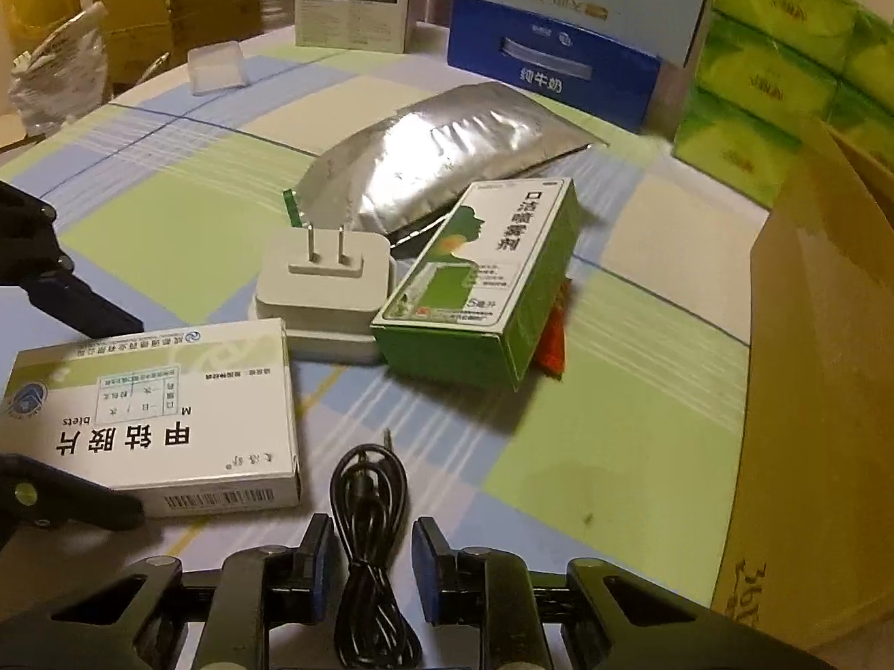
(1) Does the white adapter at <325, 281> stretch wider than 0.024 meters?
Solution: Yes.
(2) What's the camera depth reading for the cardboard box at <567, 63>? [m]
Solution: 0.397 meters.
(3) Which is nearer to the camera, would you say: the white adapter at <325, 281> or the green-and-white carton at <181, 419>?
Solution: The green-and-white carton.
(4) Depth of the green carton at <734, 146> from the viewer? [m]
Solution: 0.340 meters.
